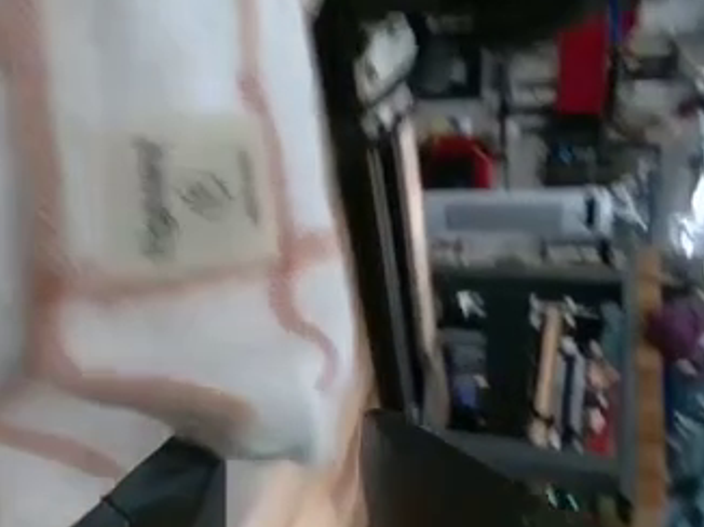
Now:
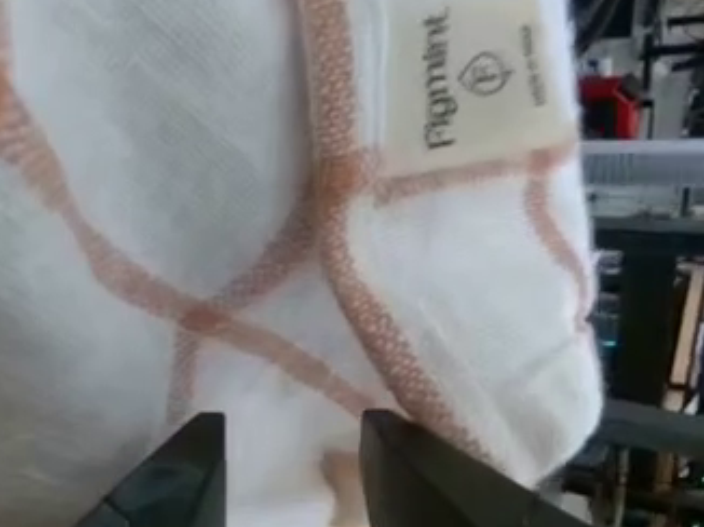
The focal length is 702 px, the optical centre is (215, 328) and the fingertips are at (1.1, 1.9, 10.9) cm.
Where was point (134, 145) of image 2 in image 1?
out of view
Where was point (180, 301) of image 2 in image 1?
out of view
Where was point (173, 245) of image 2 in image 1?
out of view
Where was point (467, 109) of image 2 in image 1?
[187, 224]
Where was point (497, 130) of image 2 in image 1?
[218, 242]
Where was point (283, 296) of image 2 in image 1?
[33, 396]
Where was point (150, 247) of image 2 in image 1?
out of view
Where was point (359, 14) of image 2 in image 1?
[68, 141]
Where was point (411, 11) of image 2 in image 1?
[125, 138]
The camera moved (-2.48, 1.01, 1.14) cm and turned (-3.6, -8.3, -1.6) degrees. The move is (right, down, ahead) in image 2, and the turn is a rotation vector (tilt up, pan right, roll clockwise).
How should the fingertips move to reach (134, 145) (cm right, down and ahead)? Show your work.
Match in image 1: out of view, so can't triangulate
Depth ≈ 9.0 cm
Right of the camera = (x − centre x) × depth / focal length = (134 − 215) × 9.0 / 702 = -1.0 cm
Down from the camera = (y − centre y) × depth / focal length = (145 − 328) × 9.0 / 702 = -2.3 cm
From the fingertips = (right, down, depth) − fingertips = (-1.0, -2.3, 9.0) − (1.1, 1.9, 10.9) = (-2.1, -4.2, -1.9) cm
Between the fingers? no
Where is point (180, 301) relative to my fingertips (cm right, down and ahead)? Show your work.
Match in image 1: out of view, so can't triangulate
Depth ≈ 10.1 cm
Right of the camera = (x − centre x) × depth / focal length = (180 − 215) × 10.1 / 702 = -0.5 cm
Down from the camera = (y − centre y) × depth / focal length = (301 − 328) × 10.1 / 702 = -0.4 cm
From the fingertips = (right, down, depth) − fingertips = (-0.5, -0.4, 10.1) − (1.1, 1.9, 10.9) = (-1.6, -2.3, -0.8) cm
Between the fingers? no
